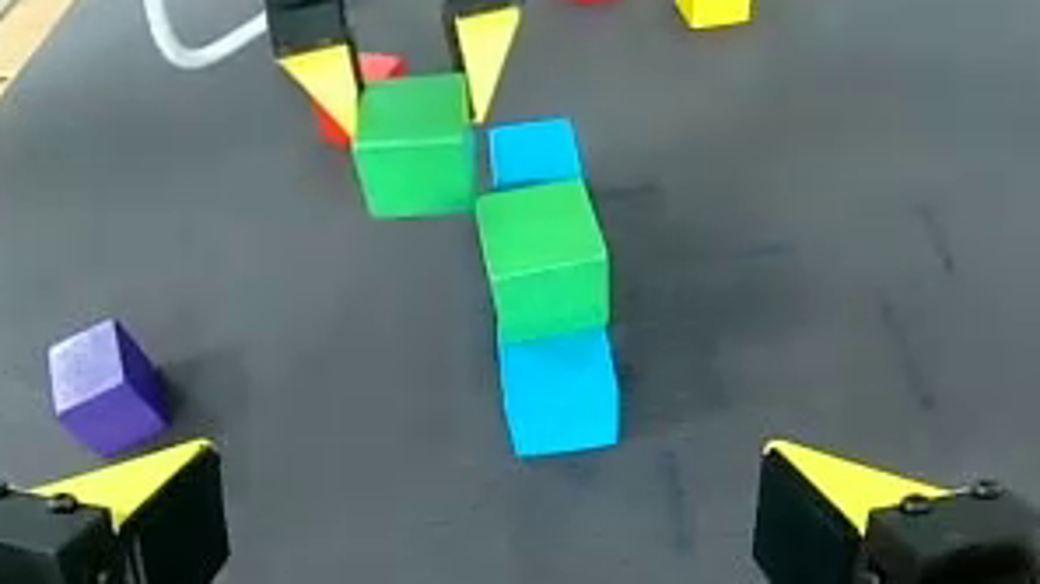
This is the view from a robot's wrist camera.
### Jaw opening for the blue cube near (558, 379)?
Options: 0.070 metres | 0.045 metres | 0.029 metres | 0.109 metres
0.029 metres

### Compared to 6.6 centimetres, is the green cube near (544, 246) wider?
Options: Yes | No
No

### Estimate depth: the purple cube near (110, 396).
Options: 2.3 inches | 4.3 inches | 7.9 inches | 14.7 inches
7.9 inches

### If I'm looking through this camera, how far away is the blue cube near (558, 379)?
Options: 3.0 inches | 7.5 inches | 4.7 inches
7.5 inches

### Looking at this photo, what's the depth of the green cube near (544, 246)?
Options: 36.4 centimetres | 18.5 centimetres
18.5 centimetres

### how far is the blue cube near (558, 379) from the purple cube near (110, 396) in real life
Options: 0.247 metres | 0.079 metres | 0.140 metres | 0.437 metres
0.140 metres

